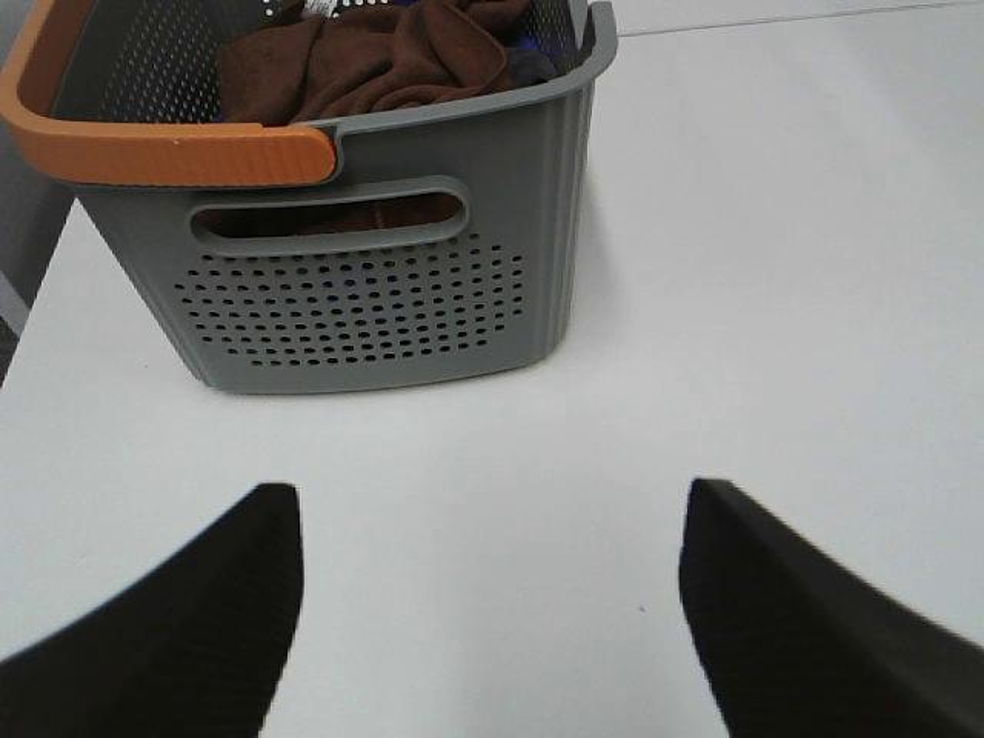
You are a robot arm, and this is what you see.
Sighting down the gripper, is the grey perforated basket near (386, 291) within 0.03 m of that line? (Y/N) N
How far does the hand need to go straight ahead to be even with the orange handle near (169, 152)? approx. 0.207 m
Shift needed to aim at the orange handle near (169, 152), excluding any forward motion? left 0.122 m, then up 0.033 m
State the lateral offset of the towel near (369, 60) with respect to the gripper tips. left 0.069 m
